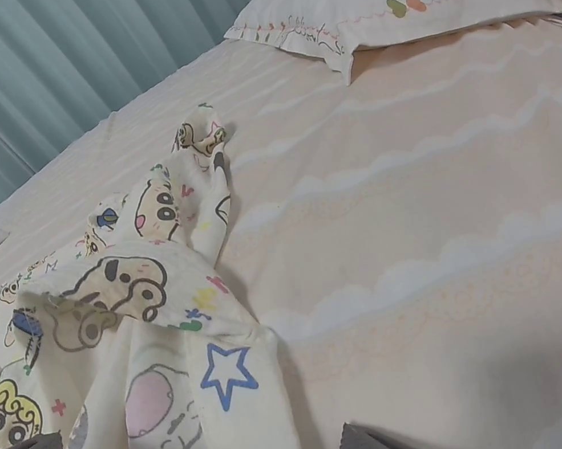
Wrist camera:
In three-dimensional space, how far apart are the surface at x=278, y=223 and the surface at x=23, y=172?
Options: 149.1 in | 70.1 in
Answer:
70.1 in
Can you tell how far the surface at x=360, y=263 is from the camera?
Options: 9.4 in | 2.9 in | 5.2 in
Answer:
5.2 in
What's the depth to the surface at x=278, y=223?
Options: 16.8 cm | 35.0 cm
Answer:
16.8 cm
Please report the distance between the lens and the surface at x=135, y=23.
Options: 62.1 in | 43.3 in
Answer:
43.3 in
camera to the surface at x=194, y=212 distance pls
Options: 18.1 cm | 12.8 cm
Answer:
18.1 cm
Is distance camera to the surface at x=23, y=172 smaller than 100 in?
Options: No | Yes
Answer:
Yes
